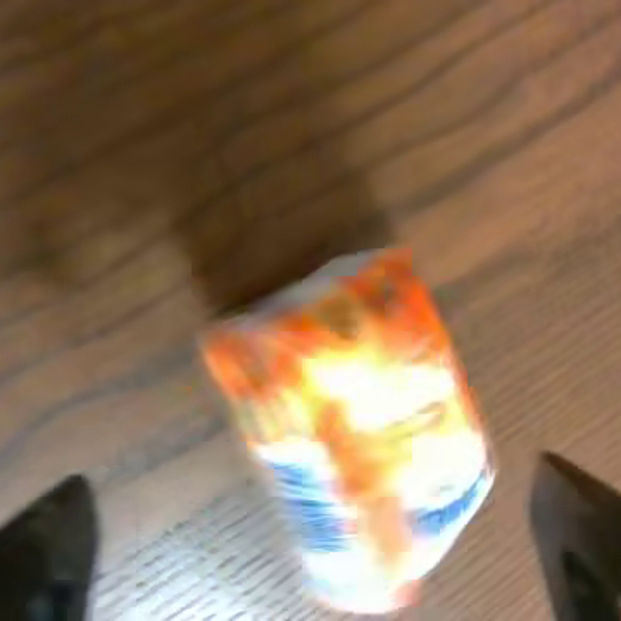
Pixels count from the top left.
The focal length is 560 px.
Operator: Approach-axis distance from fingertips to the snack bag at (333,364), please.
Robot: 3.5 centimeters
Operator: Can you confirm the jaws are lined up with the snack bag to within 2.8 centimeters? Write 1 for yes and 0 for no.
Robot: 1
